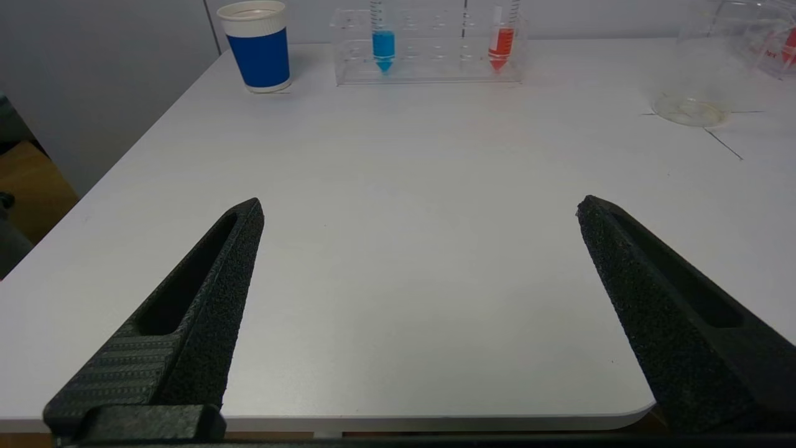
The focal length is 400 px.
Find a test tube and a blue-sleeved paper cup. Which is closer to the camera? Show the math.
Test tube: at (499, 60), depth ≈ 51.3 cm
Blue-sleeved paper cup: at (252, 19), depth ≈ 43.9 cm
Depths: 43.9 < 51.3
Closer: blue-sleeved paper cup
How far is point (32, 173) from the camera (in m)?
1.693
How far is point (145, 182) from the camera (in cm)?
36.7
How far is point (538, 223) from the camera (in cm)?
31.1
